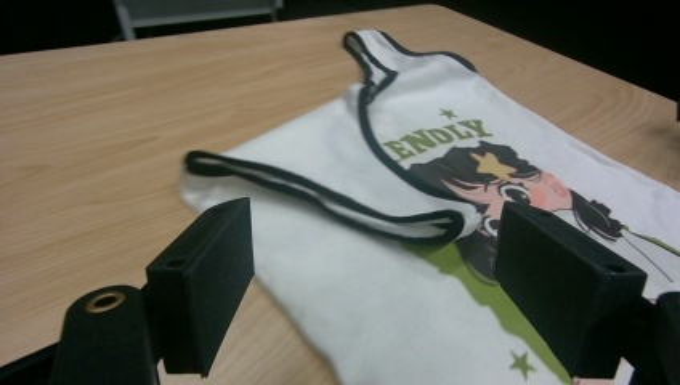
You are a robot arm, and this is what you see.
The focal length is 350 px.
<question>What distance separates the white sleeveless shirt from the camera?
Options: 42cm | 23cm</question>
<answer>23cm</answer>
